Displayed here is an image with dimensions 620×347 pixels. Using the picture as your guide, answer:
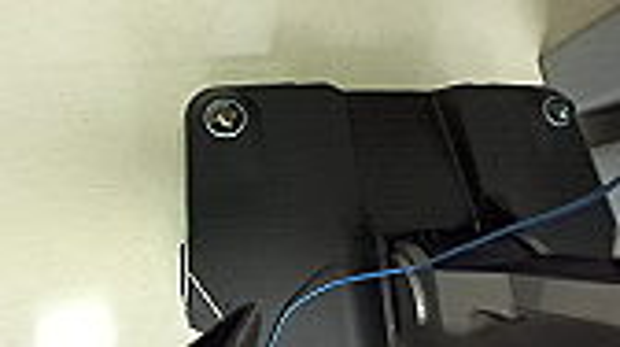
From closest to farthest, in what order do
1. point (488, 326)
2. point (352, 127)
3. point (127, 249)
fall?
point (488, 326) → point (352, 127) → point (127, 249)

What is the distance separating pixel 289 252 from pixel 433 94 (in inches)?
14.52

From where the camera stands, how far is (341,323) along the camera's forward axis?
393 millimetres

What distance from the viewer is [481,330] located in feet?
0.732

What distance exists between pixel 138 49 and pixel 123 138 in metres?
0.202

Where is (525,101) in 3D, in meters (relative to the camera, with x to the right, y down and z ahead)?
(0.359, -0.120, 0.555)

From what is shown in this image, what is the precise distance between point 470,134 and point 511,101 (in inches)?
4.25

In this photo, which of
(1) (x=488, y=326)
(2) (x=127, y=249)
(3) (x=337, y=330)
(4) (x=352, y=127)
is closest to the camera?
(1) (x=488, y=326)

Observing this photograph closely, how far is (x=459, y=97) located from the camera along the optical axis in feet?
1.753

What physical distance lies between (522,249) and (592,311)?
184 millimetres

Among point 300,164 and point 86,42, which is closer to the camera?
point 300,164

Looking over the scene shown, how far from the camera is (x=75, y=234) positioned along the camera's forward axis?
64.9 cm

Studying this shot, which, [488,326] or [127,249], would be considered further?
[127,249]

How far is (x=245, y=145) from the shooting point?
1.469 ft

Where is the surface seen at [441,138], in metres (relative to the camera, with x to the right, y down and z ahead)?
(0.214, -0.058, 0.546)

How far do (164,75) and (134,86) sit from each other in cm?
6.5

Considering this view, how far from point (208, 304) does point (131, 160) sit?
0.428 meters

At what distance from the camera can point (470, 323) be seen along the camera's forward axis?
280 millimetres

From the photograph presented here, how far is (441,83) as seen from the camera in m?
0.880

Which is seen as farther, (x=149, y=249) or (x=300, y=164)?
(x=149, y=249)

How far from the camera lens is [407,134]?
21.06 inches

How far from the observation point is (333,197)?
442mm

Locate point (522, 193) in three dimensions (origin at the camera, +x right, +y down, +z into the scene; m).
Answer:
(0.321, 0.030, 0.505)
